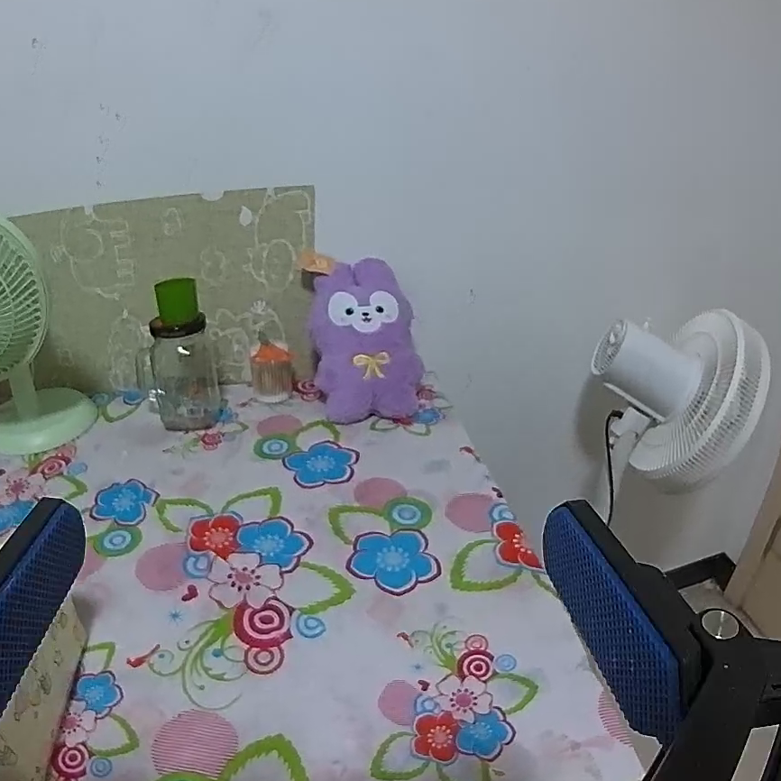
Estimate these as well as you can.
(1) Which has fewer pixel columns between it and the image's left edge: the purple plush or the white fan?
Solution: the purple plush
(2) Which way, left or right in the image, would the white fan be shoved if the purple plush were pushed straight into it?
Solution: right
